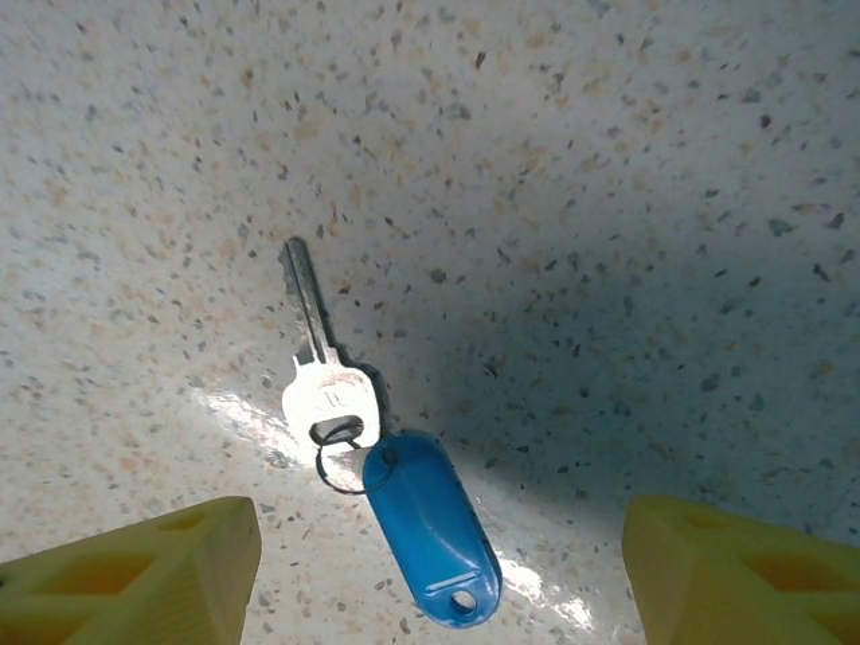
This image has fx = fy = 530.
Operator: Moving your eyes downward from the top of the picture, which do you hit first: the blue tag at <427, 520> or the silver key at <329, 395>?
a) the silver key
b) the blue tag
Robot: a
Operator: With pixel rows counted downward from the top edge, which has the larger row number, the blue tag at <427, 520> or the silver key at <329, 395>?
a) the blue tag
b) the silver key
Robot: a
